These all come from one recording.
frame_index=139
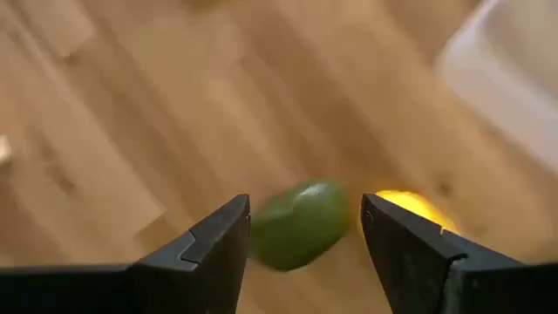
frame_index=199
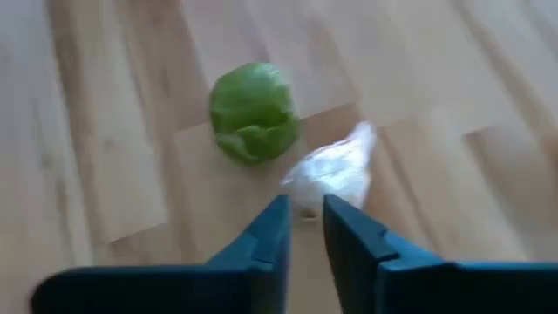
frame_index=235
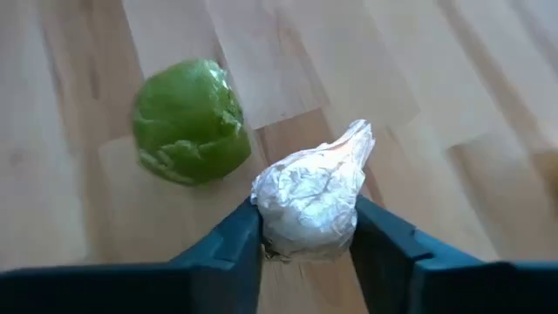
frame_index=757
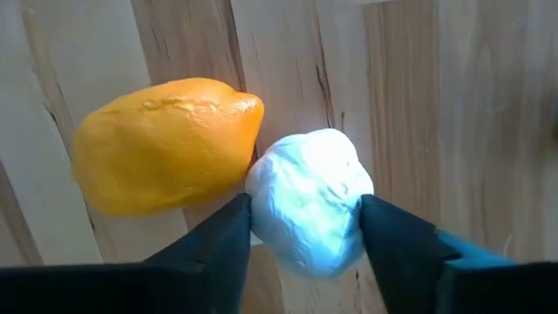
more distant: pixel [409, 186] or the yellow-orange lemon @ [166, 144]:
pixel [409, 186]
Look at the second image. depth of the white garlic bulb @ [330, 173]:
0.133 m
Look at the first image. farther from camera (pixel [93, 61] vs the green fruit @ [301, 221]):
pixel [93, 61]
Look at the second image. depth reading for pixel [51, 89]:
0.178 m
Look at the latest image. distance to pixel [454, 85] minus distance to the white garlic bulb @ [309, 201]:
0.029 m
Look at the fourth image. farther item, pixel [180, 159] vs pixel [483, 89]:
pixel [483, 89]
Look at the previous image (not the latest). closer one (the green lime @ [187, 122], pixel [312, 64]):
the green lime @ [187, 122]
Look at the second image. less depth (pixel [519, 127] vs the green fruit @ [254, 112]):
the green fruit @ [254, 112]
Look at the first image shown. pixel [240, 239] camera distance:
0.086 m
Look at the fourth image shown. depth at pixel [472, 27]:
0.118 m
